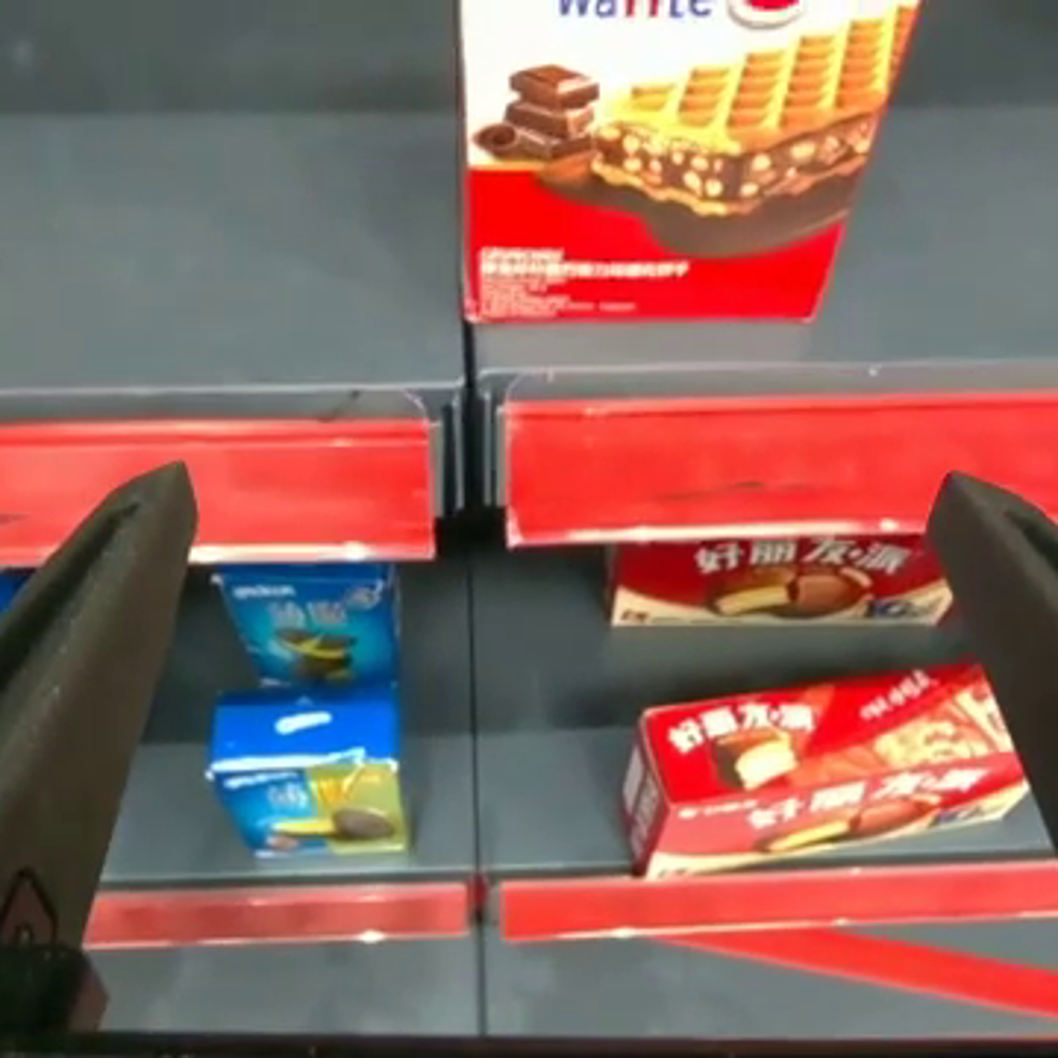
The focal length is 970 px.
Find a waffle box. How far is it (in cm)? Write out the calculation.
Position in the image: (671, 116)
Edge pixels: (465, 161), (868, 161)
Size in pixels = 868 - 465 = 403 px
Physical size ≈ 9.5 cm
Depth = focal length · physical size / size in pixels = 970 · 9.5 / 403 = 22.9 cm
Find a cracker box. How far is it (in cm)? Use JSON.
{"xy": [815, 768], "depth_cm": 50.6}
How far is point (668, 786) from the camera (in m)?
0.504
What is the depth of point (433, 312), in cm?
27.3
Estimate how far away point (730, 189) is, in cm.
23.1
